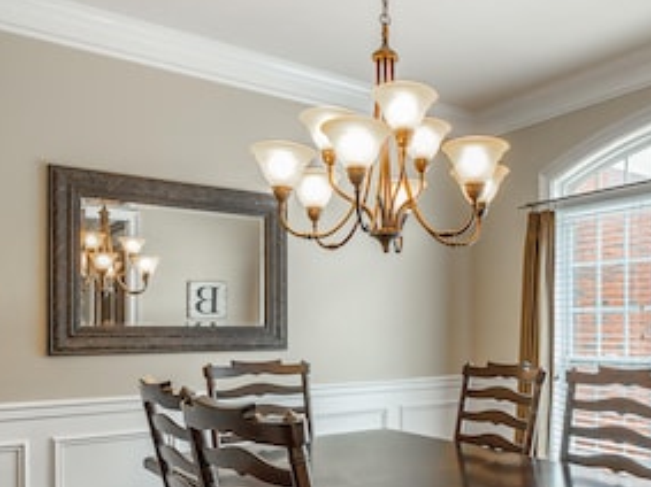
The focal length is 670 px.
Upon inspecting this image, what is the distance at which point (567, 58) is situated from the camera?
3.65m

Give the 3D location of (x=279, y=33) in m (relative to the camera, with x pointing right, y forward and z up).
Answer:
(-0.19, 3.61, 1.03)

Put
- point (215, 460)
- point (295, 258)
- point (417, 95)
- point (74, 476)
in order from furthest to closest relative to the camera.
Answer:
point (295, 258) → point (74, 476) → point (417, 95) → point (215, 460)

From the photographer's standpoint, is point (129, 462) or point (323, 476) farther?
point (129, 462)

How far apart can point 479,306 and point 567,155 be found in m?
1.17

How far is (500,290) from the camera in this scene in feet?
14.1

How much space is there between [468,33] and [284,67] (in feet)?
3.49

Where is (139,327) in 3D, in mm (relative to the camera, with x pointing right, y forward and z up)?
(-892, 3487, -436)

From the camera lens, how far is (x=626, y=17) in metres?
3.14

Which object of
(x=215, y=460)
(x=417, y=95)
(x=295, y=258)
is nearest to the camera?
(x=215, y=460)

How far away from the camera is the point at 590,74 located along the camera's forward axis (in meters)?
3.77

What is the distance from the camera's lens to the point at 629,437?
2.14m

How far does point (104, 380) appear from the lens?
11.1 ft

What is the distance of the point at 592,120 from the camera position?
12.6 feet

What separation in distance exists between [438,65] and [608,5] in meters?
1.05

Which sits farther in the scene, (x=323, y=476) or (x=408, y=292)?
(x=408, y=292)

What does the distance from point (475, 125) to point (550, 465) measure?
117 inches

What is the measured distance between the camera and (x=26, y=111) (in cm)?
337

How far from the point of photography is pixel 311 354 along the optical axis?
395cm

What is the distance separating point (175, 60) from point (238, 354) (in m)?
1.54

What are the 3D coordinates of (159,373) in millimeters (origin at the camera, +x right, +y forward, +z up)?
(-817, 3538, -680)

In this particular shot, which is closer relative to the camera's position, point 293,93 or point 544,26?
point 544,26

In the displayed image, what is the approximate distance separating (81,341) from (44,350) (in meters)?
0.15
